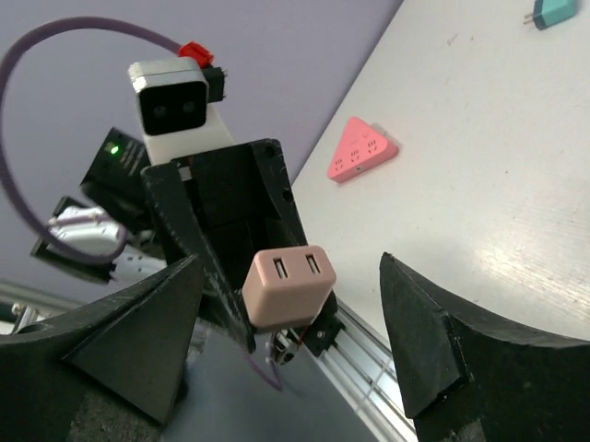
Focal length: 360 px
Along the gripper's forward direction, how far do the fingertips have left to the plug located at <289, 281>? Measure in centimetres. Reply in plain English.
0.6 centimetres from the fingertips.
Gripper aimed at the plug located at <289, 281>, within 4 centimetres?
yes
